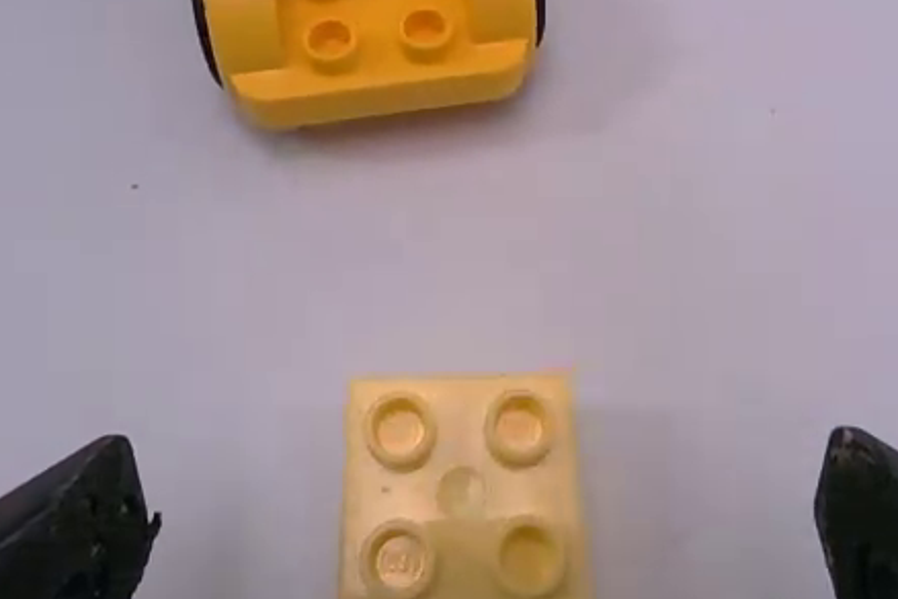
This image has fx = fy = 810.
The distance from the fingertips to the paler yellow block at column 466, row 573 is 1.3 cm.
